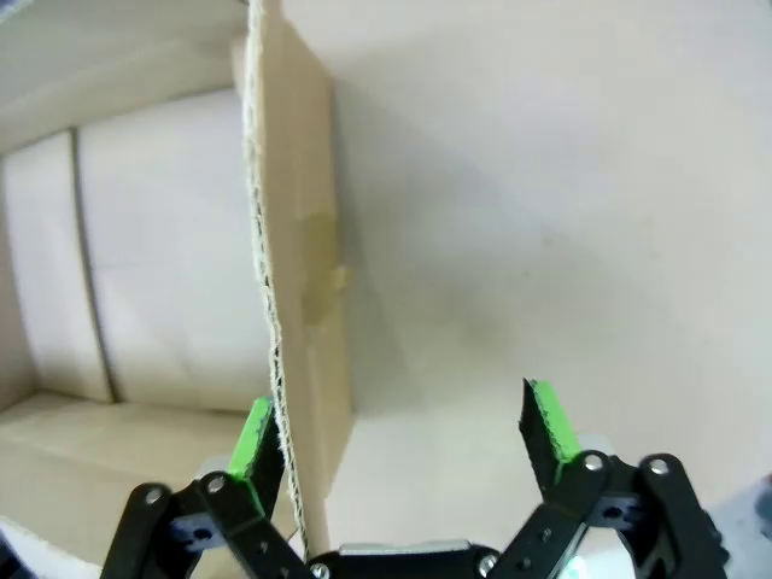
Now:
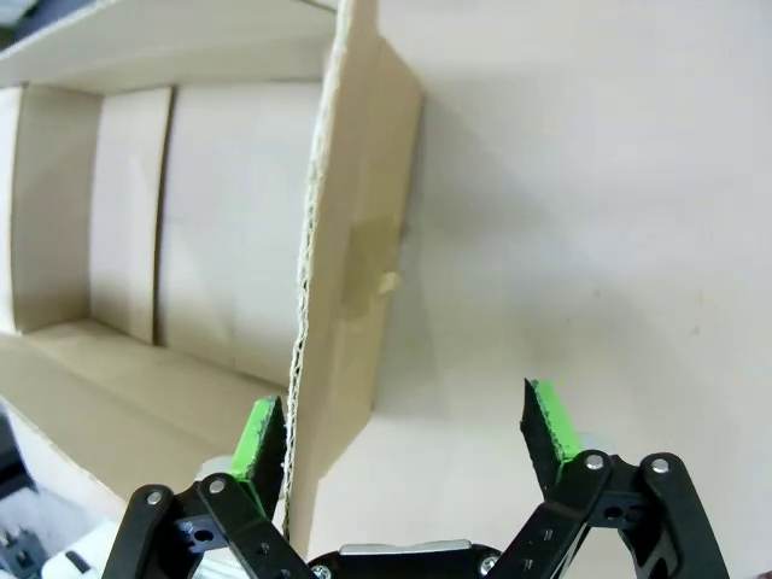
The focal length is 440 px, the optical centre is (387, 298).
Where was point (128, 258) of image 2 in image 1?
[66, 320]
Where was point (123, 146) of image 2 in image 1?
[36, 205]
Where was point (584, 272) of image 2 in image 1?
[529, 223]
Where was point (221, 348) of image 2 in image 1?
[182, 388]
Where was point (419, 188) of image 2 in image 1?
[345, 178]
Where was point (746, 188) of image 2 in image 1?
[670, 109]
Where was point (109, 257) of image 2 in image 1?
[47, 323]
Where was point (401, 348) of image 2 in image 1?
[363, 342]
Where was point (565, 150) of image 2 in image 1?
[484, 108]
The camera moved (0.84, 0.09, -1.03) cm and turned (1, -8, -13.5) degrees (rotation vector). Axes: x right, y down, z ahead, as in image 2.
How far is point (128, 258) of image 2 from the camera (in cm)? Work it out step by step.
In image 1: (66, 320)
Lens distortion: too large to triangulate
Depth by eye ≈ 38.5 cm
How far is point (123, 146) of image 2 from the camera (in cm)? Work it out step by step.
In image 1: (36, 205)
Lens distortion: too large to triangulate
Depth by eye ≈ 37.1 cm
